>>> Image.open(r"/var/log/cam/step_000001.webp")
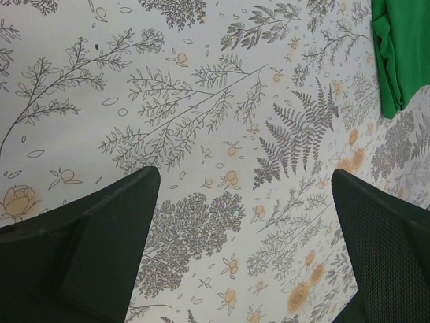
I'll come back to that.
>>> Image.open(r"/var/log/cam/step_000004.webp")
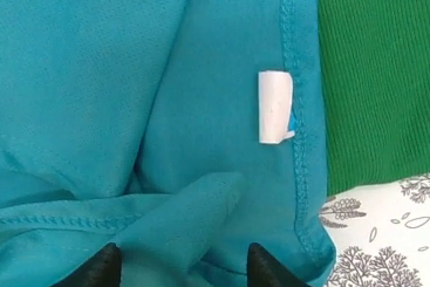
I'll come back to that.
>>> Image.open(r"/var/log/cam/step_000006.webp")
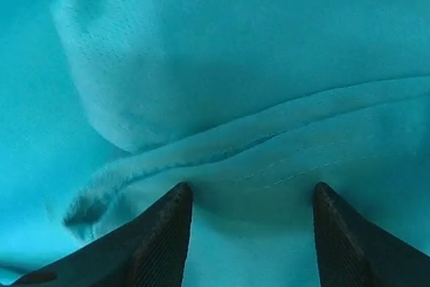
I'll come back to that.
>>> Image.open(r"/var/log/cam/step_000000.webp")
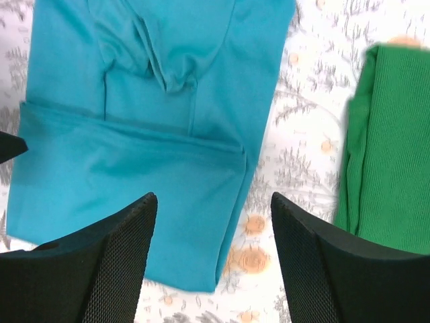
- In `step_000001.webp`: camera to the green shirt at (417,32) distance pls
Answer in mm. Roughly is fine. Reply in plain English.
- Around 455 mm.
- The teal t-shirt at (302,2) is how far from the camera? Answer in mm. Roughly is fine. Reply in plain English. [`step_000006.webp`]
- Estimated at 129 mm.
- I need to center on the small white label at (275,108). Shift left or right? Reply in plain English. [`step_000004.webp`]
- I'm going with right.
